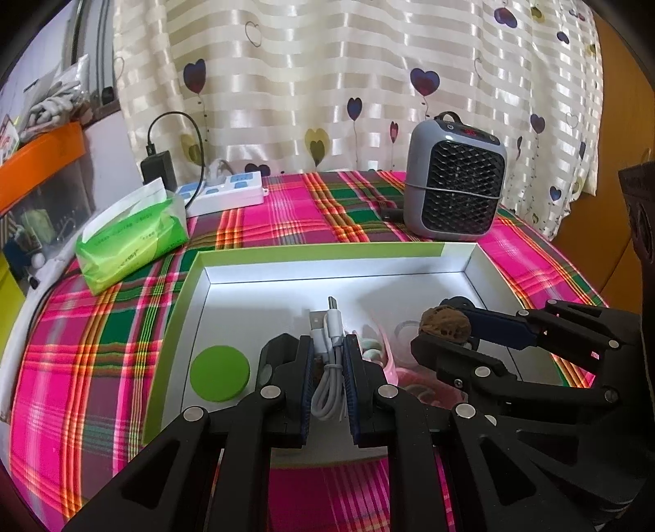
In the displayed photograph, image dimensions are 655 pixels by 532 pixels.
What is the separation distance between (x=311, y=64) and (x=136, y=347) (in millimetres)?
478

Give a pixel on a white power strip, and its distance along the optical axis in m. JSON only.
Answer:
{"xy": [229, 192], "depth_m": 0.304}

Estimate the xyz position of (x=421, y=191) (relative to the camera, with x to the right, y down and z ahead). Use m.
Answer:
(0.096, -0.088, 0.232)

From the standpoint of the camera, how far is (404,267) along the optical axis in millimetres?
212

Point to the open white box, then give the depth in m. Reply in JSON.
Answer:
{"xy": [327, 262], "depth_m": 0.196}

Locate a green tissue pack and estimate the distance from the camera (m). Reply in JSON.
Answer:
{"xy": [131, 237], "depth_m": 0.207}

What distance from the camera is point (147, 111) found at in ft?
0.899

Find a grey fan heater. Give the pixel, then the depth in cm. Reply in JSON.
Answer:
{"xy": [455, 180], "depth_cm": 22.0}

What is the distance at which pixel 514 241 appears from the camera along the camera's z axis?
0.288m

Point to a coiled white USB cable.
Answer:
(329,360)

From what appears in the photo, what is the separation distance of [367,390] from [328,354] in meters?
0.041

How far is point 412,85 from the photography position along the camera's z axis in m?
0.392

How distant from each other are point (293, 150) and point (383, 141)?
18.1cm

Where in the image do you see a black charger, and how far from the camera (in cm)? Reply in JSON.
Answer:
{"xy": [160, 167], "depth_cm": 26.5}

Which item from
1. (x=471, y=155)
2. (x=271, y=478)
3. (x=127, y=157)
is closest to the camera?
(x=271, y=478)

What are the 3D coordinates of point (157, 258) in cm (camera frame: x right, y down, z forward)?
(-18.8, -2.2, 23.4)

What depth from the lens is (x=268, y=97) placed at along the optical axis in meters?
0.338

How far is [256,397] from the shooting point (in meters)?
0.074

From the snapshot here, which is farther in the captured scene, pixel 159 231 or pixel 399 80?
pixel 399 80

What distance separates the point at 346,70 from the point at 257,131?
190 mm

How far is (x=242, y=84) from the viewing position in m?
0.299

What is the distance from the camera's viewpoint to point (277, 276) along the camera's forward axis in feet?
0.653

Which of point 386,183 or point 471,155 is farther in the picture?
point 386,183
